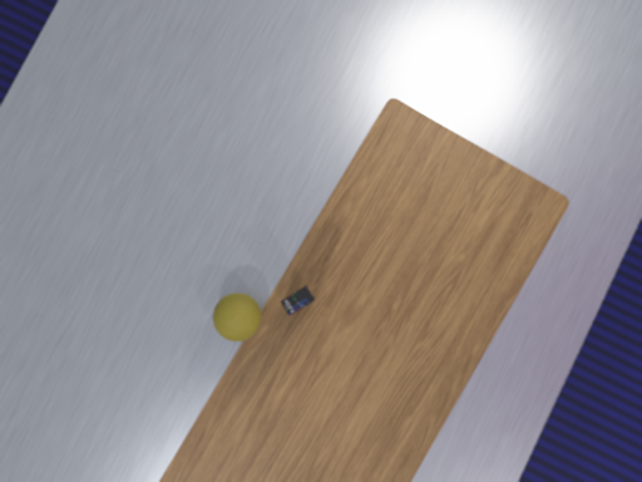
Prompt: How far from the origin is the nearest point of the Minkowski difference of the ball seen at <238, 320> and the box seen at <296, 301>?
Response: 0.03 metres

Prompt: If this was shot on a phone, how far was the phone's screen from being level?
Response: 5 deg

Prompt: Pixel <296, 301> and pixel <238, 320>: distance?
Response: 0.08 metres

